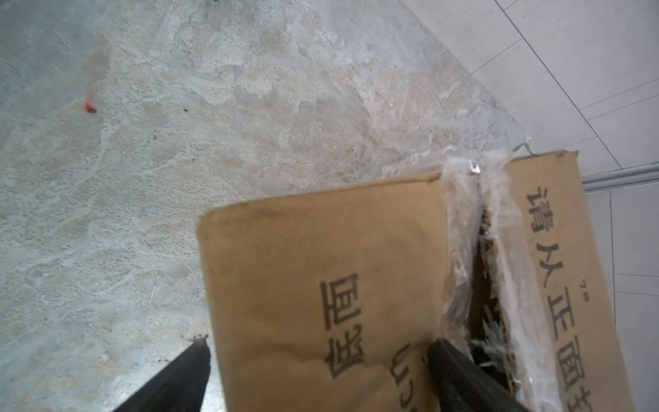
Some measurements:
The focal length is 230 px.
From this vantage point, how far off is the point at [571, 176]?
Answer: The depth is 133 mm.
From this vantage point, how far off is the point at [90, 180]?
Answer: The depth is 178 mm.
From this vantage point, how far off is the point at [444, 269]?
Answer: The depth is 85 mm.
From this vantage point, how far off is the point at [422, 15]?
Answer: The depth is 401 mm.
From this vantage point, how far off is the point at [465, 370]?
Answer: The depth is 72 mm.
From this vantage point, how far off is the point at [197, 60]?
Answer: The depth is 223 mm.
